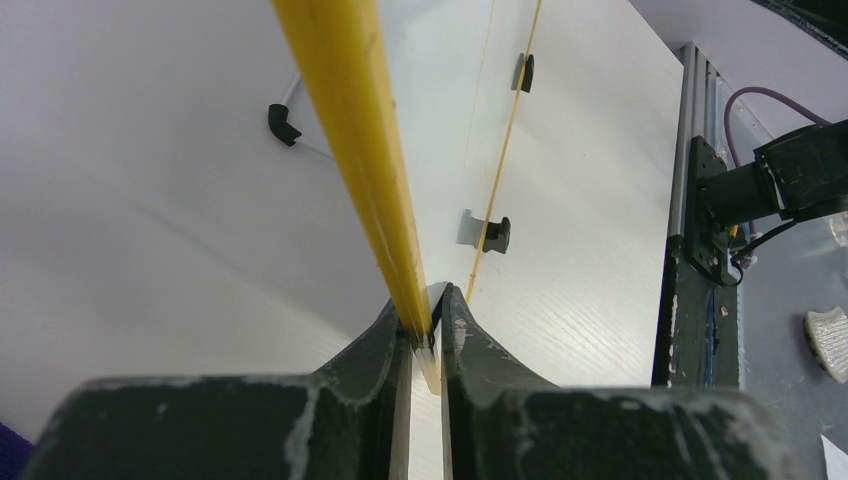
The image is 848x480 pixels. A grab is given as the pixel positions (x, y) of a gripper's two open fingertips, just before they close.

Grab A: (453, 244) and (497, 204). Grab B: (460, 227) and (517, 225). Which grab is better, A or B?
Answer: B

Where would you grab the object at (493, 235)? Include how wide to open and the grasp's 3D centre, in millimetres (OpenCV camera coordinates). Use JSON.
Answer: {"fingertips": [[489, 209], [493, 264]], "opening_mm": 42, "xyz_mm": [44, -4, 313]}

